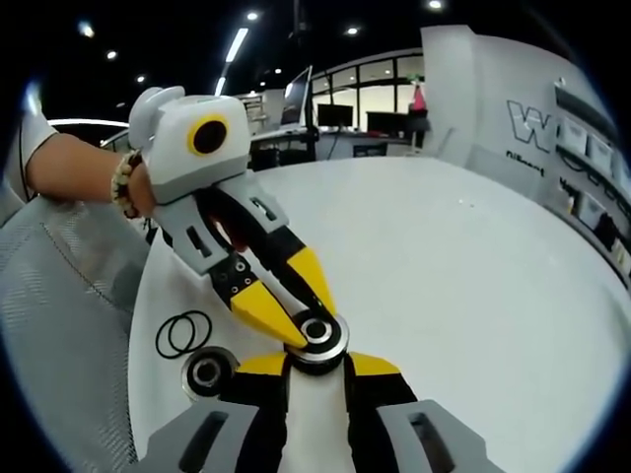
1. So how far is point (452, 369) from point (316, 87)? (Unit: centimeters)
About 517.7 centimeters.
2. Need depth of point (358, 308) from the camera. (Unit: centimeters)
About 16.2 centimeters.
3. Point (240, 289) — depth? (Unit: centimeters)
About 11.1 centimeters.
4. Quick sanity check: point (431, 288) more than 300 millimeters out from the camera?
No.
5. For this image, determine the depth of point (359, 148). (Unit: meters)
About 1.864 meters.
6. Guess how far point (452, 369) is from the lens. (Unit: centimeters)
About 10.7 centimeters.
